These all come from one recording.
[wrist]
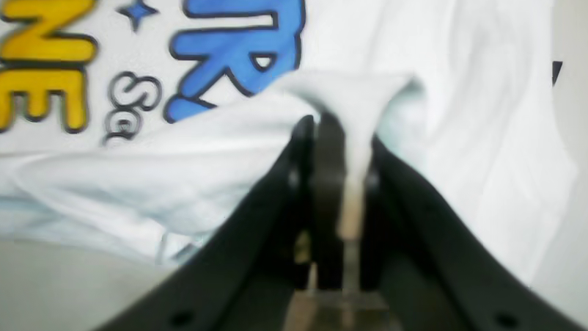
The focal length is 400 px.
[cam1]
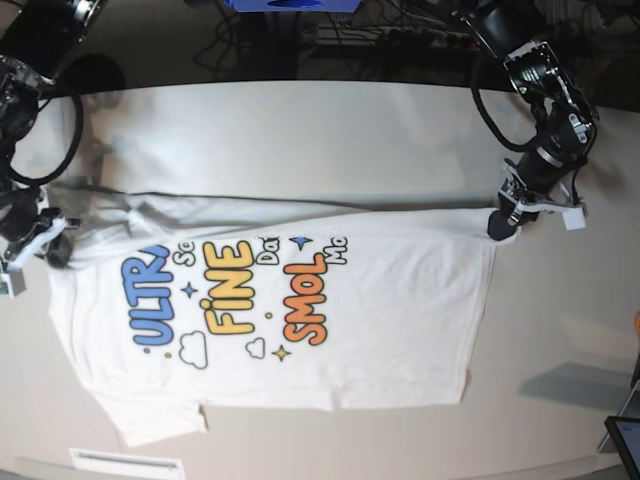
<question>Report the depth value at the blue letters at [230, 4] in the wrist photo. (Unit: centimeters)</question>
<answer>23.6</answer>
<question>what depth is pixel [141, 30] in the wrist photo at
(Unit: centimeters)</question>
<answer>24.9</answer>
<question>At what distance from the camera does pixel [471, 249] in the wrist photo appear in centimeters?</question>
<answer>6.8</answer>
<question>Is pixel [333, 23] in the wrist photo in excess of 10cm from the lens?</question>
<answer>yes</answer>
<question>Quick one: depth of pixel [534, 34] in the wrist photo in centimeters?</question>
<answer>19.3</answer>
